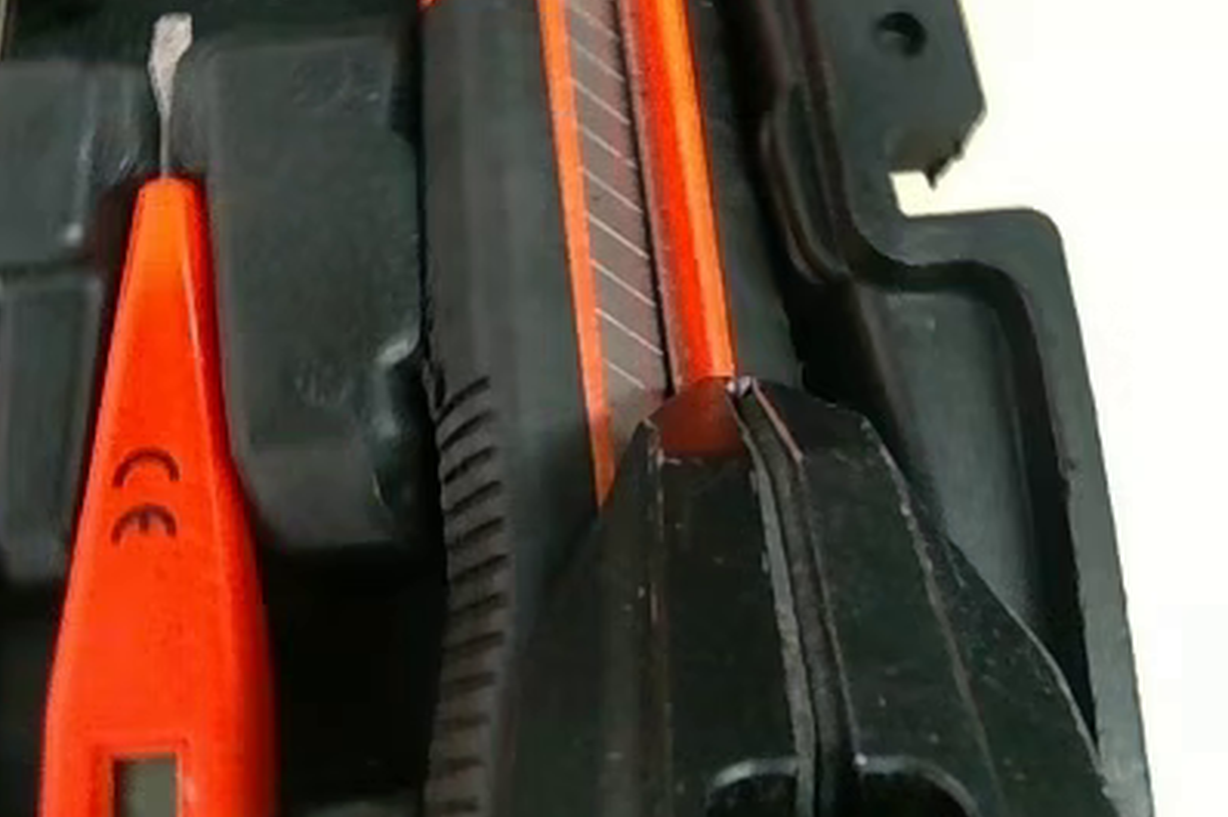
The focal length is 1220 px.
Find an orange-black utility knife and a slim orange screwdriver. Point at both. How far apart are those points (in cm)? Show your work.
Orange-black utility knife: at (575, 328), depth ≈ 9.9 cm
Slim orange screwdriver: at (146, 664), depth ≈ 9.5 cm
Difference across the image ≈ 4.3 cm
Depth difference = 9.9 − 9.5 = 0.4 cm
Total distance = √(difference across the image² + depth difference²) = √(4.3² + 0.4²) = 4.3 cm
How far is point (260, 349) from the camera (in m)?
0.10
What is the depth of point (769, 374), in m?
0.10
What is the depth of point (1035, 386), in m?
0.10
